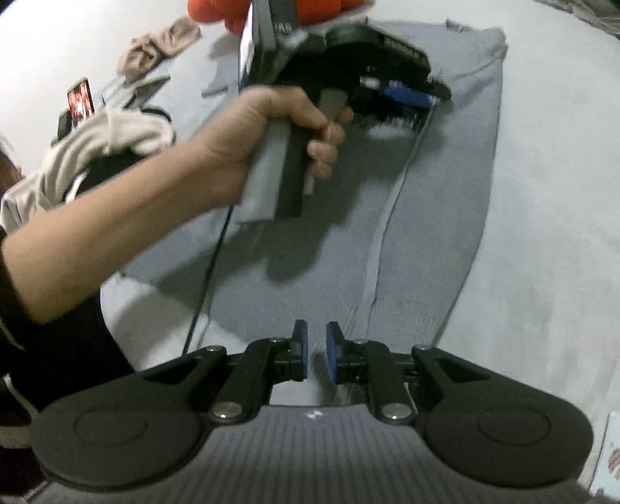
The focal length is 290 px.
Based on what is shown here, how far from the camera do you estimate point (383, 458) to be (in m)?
0.042

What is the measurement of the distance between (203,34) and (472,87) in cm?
85.2

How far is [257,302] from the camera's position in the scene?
0.209 meters

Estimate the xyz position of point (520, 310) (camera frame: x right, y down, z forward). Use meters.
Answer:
(0.132, 0.033, 0.147)

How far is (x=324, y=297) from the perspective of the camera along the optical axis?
0.637 ft

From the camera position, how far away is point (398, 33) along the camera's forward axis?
1.071 ft

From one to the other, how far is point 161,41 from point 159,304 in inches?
33.67

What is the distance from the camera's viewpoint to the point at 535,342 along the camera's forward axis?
5.34 inches

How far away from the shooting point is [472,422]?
1.86 inches

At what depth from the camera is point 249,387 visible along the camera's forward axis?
0.065 metres

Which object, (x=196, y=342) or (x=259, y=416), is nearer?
(x=259, y=416)

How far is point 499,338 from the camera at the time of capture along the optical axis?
145mm

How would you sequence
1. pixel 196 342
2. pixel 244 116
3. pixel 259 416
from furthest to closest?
pixel 196 342
pixel 244 116
pixel 259 416

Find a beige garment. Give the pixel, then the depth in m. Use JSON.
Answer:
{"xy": [159, 42], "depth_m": 0.596}

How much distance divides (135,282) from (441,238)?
285 millimetres

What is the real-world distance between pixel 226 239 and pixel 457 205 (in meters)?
0.189

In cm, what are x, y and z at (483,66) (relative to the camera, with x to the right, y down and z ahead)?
(20.7, -23.4, 24.6)

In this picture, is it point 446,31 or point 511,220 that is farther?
point 446,31

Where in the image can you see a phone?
(81, 103)
